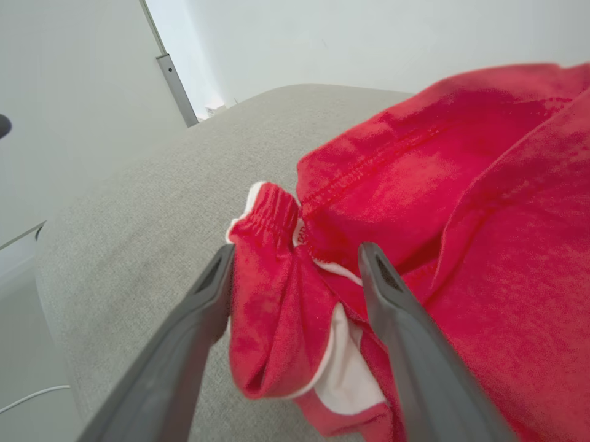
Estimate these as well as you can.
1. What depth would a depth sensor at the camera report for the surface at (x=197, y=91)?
1.143 meters.
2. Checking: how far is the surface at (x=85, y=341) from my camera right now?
The depth is 0.217 meters.
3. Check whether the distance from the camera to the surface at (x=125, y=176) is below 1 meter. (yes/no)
Yes.
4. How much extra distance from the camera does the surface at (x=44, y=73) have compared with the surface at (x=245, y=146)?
By about 0.511 meters.
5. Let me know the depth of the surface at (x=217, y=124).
The surface at (x=217, y=124) sits about 0.464 meters away.
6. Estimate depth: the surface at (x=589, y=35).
Depth: 0.362 meters.
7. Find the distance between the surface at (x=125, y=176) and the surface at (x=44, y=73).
Roughly 0.751 meters in a straight line.
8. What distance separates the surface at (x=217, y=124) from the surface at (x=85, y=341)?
roughly 0.340 meters
